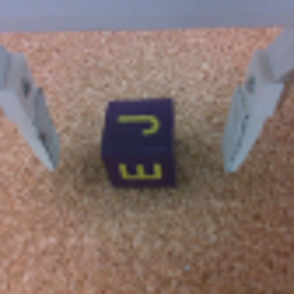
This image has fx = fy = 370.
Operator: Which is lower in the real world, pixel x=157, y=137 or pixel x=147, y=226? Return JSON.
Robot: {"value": "pixel x=147, y=226"}
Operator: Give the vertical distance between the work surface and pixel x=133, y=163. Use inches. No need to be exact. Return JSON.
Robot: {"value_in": 1}
